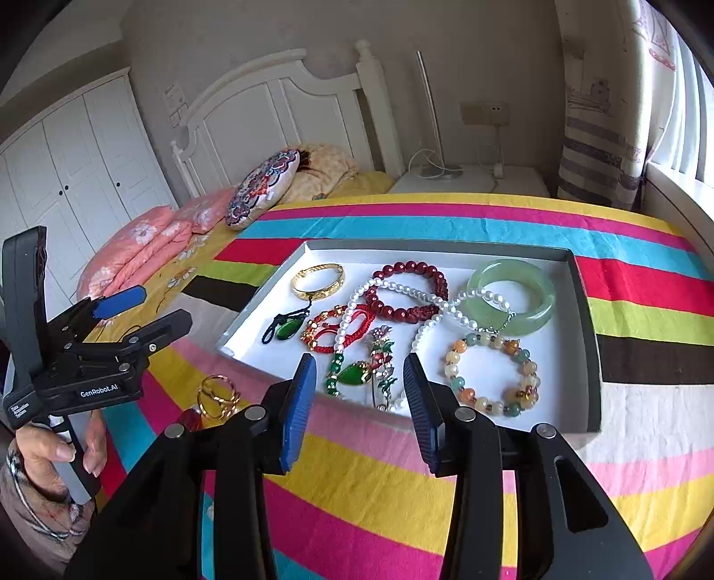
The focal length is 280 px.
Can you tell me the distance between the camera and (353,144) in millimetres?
1015

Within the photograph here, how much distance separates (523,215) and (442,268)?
16.3 cm

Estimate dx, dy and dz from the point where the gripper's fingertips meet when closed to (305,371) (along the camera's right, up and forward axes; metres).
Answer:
(-0.022, 0.007, -0.028)

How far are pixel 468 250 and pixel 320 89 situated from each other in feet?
3.420

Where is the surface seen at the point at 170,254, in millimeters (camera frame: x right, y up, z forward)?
(-881, 189, 1056)

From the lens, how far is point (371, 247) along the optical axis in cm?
29.0

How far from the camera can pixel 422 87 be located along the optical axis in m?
0.769

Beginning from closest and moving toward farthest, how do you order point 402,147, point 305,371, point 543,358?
point 305,371 → point 543,358 → point 402,147

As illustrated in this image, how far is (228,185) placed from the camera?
1.462 m

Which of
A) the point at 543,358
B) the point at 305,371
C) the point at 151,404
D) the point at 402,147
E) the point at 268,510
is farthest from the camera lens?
the point at 402,147

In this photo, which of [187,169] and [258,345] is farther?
[187,169]

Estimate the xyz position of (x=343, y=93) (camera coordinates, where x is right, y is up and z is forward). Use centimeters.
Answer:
(-6.0, 78.5, 85.9)

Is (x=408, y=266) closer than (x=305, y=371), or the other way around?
(x=305, y=371)

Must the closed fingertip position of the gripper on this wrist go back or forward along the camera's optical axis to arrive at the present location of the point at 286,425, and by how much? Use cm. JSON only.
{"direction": "back", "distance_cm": 5.6}

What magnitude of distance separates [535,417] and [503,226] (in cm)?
23.8

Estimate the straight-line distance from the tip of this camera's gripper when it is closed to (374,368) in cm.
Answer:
6.3

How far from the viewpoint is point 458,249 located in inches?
9.77

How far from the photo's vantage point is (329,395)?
0.159 m

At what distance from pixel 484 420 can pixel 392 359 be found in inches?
4.72

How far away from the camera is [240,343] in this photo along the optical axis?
0.242 m

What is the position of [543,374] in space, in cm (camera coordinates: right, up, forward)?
(12.8, -5.5, 15.4)

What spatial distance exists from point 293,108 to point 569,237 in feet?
3.842

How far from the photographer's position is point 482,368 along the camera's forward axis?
0.574ft

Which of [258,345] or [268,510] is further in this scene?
[258,345]

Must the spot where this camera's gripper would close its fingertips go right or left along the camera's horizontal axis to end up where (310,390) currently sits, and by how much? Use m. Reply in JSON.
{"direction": "left", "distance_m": 0.020}

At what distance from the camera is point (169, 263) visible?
104.1cm

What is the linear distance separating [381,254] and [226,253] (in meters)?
0.316
